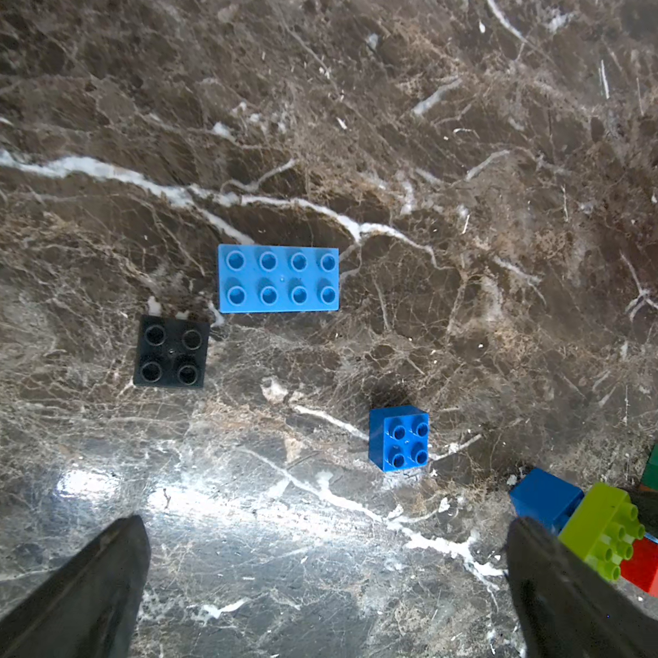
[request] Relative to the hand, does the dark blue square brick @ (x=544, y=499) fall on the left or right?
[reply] Right.
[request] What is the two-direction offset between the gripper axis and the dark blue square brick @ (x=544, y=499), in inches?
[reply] 6.4 in right; 5.4 in down.
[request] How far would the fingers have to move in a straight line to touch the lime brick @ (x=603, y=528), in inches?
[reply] Approx. 9.0 in.
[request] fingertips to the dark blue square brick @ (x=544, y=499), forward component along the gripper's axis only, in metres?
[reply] Approx. 0.124 m.
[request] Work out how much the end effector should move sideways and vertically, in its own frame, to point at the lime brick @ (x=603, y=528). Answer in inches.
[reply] 6.9 in right; 4.7 in down.
